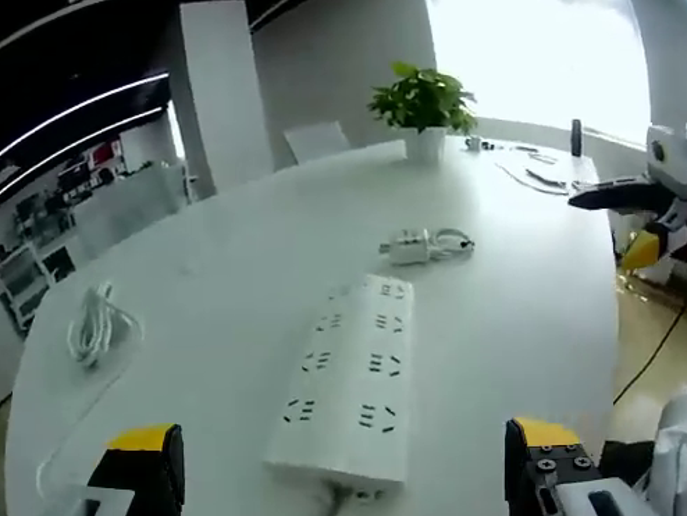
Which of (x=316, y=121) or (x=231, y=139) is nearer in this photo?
(x=231, y=139)

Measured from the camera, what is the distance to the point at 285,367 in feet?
0.821

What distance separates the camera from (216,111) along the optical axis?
238.2cm

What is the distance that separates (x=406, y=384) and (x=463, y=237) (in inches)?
11.00

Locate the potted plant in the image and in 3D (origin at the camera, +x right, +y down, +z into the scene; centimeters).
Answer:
[419, 100], at (23.8, -50.4, 82.1)

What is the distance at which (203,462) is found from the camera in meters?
0.166

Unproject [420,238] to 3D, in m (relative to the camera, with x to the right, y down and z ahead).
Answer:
(0.096, -0.025, 0.360)

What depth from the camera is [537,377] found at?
0.191m

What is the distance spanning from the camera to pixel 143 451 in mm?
65

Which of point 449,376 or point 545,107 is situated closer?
point 449,376

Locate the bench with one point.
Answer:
(533,320)

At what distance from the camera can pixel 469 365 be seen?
0.722ft

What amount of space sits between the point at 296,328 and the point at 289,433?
0.141 meters

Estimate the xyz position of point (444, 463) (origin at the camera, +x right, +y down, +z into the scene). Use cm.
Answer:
(6.8, 13.2, 15.0)

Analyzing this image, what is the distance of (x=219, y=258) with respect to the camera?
0.495 meters

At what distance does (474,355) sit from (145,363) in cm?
35.4

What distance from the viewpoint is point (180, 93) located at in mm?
2312

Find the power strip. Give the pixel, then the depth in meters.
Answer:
(348,387), 0.188 meters

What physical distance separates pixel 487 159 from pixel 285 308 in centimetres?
98.4

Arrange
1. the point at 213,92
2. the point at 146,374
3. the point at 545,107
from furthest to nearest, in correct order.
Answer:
the point at 213,92
the point at 545,107
the point at 146,374
